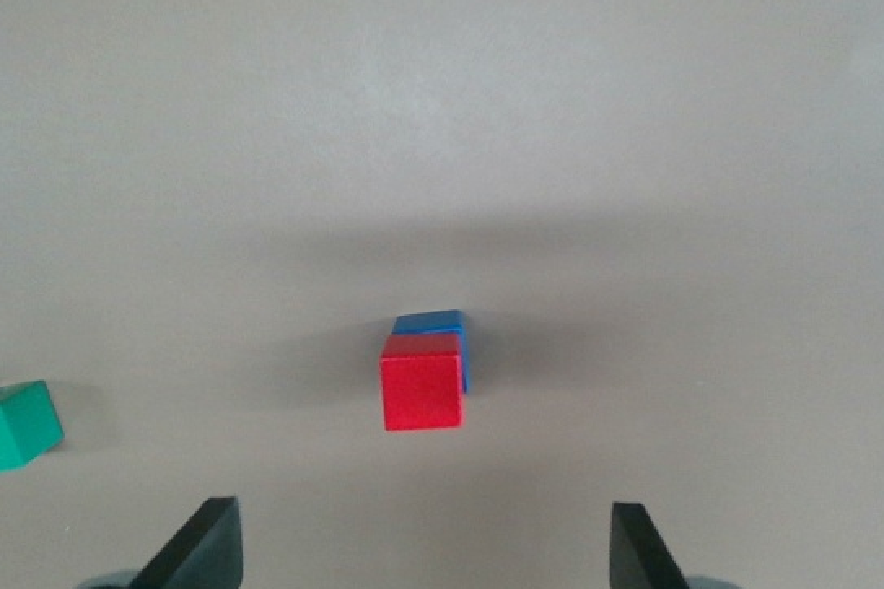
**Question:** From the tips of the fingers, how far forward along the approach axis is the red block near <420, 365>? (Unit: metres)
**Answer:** 0.217 m

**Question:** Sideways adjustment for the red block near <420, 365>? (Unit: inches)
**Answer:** left: 0.7 in

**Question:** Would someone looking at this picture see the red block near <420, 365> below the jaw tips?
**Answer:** no

